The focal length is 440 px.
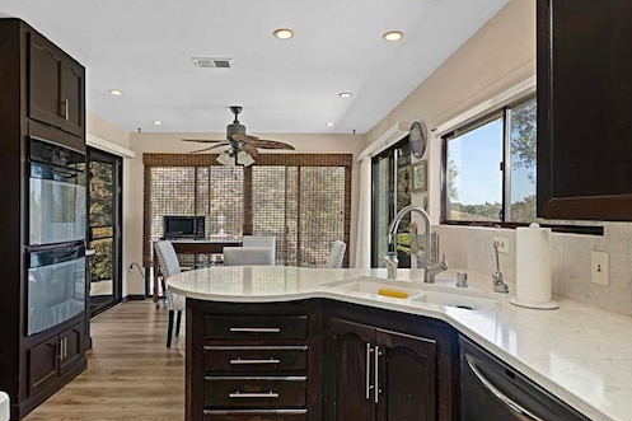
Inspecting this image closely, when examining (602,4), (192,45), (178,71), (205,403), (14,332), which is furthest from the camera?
(178,71)

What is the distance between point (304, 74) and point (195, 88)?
3.64 ft

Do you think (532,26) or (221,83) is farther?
(221,83)

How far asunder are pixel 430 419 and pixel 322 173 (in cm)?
520

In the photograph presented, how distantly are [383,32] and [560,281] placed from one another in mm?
1824

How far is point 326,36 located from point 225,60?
87 cm

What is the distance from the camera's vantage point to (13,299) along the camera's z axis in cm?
259

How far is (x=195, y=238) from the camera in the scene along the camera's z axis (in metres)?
6.23

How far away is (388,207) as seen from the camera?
5469 mm

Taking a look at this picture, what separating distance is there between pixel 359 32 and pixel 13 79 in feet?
7.17

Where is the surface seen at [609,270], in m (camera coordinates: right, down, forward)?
(1.07, 0.22, 1.69)

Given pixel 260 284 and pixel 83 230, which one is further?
pixel 83 230

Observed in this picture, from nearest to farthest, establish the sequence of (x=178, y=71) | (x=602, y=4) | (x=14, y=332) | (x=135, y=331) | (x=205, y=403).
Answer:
(x=602, y=4) < (x=205, y=403) < (x=14, y=332) < (x=178, y=71) < (x=135, y=331)

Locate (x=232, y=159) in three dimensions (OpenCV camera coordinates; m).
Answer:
(-0.99, -0.60, 5.16)

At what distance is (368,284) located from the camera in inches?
98.9

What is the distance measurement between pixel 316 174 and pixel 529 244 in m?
5.02

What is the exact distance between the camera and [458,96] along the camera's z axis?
3.20 m

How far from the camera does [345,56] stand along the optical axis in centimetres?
333

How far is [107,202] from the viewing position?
19.5 feet

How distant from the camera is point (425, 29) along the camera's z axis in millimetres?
2868

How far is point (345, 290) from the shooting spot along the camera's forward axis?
208 centimetres

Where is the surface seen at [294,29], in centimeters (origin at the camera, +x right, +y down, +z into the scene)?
(-14, -115, 284)

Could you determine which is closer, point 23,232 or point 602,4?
point 602,4
